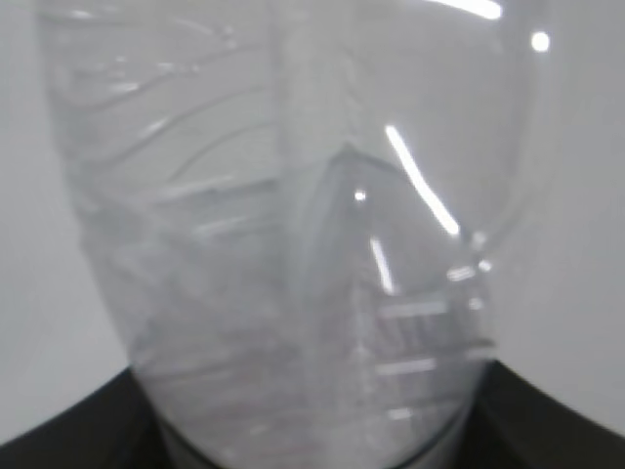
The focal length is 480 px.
Please tell me the depth of the point at x=2, y=92 as seen from the camera.
272 mm, roughly.
Please tell me the depth of the point at x=576, y=334 as seen from the camera.
265 mm, roughly.
Please tell me the depth of the point at x=7, y=396 as seen from the camera.
226 mm, roughly.
Please tell me the depth of the point at x=23, y=335 as seen from the camera.
205 mm, roughly.
Please tell me the depth of the point at x=39, y=327 as seen from the camera.
205 mm, roughly.
